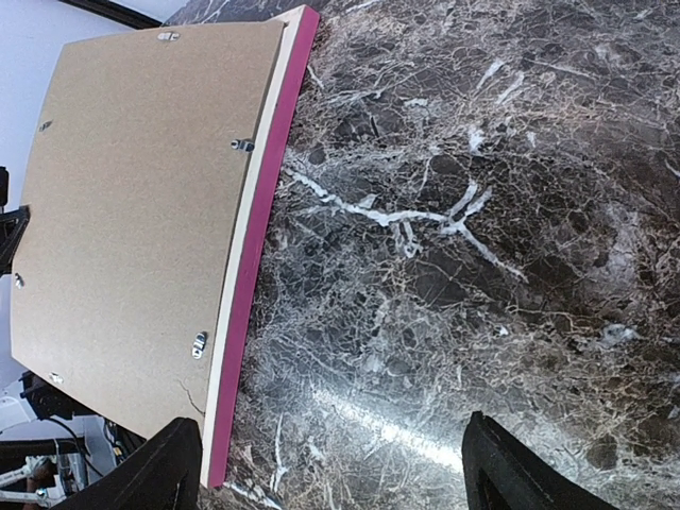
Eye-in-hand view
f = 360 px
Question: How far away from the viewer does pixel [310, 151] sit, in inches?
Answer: roughly 10.1 inches

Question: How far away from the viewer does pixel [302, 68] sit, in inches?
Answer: roughly 10.6 inches

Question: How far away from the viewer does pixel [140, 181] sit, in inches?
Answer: roughly 11.2 inches

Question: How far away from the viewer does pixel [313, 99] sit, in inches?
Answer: roughly 10.3 inches

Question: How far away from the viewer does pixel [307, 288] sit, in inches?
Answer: roughly 9.5 inches

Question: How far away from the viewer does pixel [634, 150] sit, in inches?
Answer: roughly 4.7 inches

